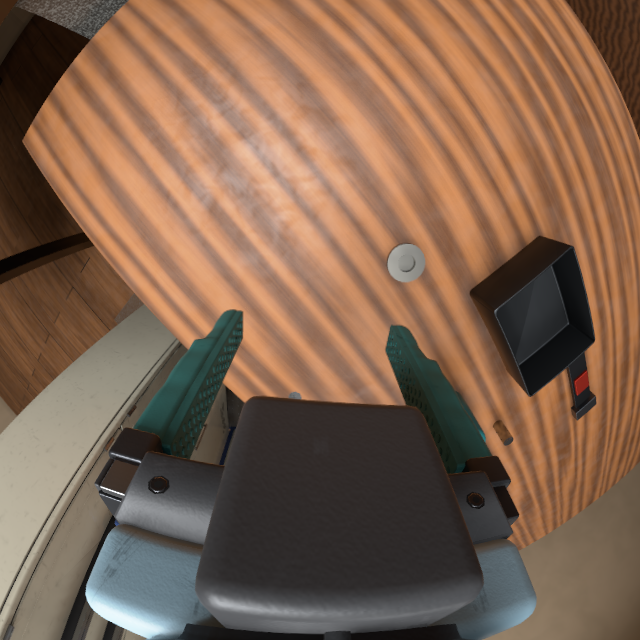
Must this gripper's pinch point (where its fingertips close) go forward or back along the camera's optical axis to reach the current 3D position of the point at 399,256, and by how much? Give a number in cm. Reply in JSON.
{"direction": "forward", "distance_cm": 27.2}

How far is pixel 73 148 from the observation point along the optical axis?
0.35 m

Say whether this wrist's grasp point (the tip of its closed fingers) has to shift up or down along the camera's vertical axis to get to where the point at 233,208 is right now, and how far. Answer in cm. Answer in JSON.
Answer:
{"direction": "up", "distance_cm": 17.0}

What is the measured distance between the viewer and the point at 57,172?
368 mm

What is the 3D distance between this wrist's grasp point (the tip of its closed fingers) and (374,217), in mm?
311

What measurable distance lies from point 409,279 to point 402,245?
2.16 inches

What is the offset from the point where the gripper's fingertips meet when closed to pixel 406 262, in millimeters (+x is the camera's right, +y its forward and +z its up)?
(135, 283, 95)

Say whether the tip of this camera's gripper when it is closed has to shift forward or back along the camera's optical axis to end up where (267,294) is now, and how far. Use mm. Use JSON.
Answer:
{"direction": "forward", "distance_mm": 304}

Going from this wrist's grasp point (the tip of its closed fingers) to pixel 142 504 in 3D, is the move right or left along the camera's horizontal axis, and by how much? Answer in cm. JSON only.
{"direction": "left", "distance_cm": 3.2}

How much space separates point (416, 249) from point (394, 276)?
2.11 inches

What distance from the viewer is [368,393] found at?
0.55 m

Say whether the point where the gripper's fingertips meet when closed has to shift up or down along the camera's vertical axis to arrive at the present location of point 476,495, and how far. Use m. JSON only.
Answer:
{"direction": "down", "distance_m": 0.033}

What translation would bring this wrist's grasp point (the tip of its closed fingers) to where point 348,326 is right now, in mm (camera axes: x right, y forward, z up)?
(48, 326, -4)

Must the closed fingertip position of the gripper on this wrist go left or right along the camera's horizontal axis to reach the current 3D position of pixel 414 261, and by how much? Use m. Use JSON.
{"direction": "right", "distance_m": 0.147}

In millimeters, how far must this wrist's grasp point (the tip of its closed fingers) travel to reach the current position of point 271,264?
307

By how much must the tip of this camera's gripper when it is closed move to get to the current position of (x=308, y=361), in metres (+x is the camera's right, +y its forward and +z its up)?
(-0.018, 0.353, -0.065)

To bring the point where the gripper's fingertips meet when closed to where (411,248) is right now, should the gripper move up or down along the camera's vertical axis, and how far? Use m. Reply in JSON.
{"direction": "up", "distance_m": 0.113}

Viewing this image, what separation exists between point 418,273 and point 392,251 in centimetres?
5.5

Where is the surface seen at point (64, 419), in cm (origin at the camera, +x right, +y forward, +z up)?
(-50.2, 43.1, -19.6)

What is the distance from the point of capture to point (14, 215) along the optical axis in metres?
1.13
